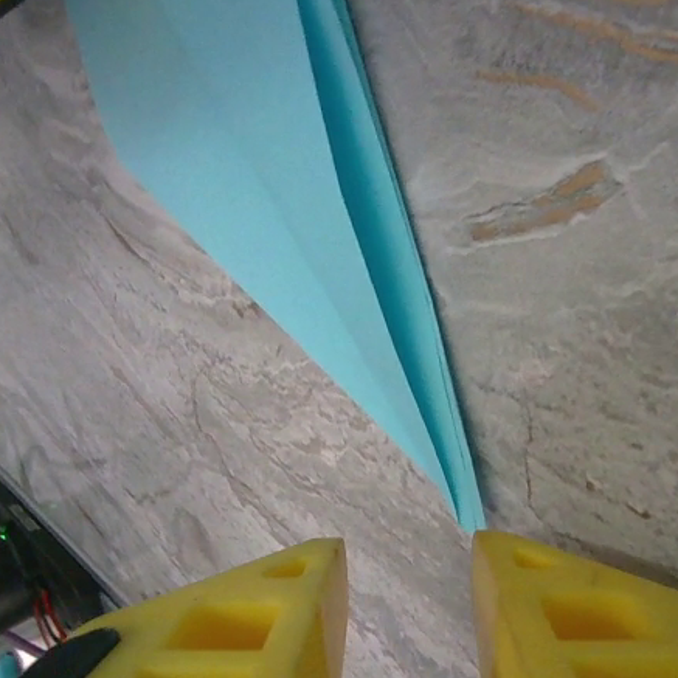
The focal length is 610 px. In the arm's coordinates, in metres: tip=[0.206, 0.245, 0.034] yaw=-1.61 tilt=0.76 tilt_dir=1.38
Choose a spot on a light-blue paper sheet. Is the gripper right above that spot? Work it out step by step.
Light-blue paper sheet: at (224, 65)
Going straight down, the gripper lands at: (486, 506)
Error right in the image ≈ -0.064 m
Error up in the image ≈ 0.077 m
Image right, in the arm's axes = (cos(yaw), sin(yaw)) = (cos(-1.61), sin(-1.61)) = (-0.039, -0.999)
Image up, in the arm's axes = (-sin(yaw), cos(yaw)) = (0.999, -0.039)
Move = error right · image right + error up · image up = -0.064 · (-0.039, -0.999) + 0.077 · (0.999, -0.039) = (0.079, 0.061) m
Target = tip + move = (0.206, 0.245) + (0.079, 0.061) = (0.285, 0.306) m
Length of the move = √(0.079² + 0.061²) = 0.100 m
Lined up (within 0.02 m)? 0.100 ≥ 0.02, so no
